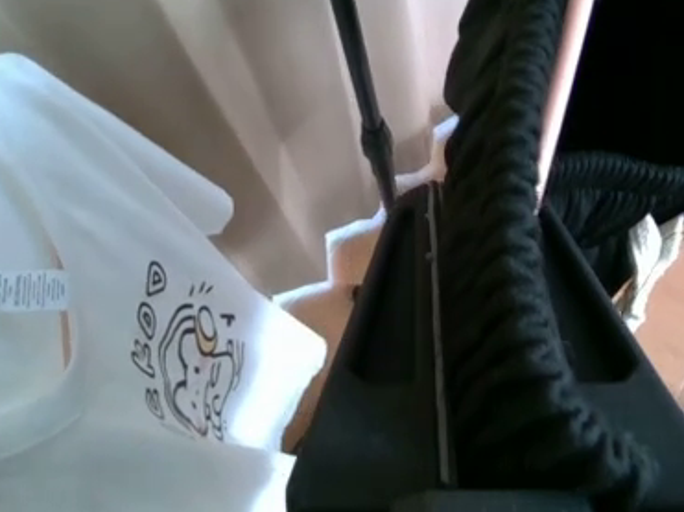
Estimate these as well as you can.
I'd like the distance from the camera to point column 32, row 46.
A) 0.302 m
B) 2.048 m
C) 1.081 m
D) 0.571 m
D
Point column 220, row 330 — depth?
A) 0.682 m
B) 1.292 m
A
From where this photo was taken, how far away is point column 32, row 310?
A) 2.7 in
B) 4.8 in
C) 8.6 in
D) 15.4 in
D
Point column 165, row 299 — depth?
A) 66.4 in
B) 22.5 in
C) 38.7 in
B
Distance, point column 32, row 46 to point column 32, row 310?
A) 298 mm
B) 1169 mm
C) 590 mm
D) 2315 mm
A
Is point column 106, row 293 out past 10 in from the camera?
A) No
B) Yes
B
